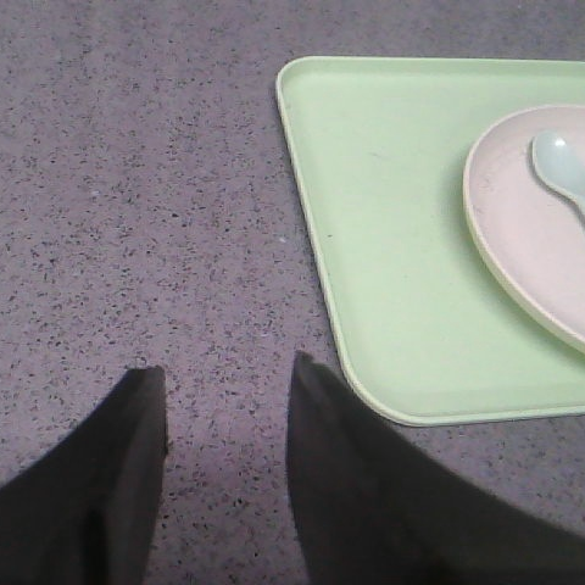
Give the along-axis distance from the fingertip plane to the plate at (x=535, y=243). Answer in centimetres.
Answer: 23.9 centimeters
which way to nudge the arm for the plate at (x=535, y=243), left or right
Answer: right
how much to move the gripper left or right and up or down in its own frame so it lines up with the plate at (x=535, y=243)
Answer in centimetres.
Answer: right by 18.5 centimeters, down by 3.9 centimeters
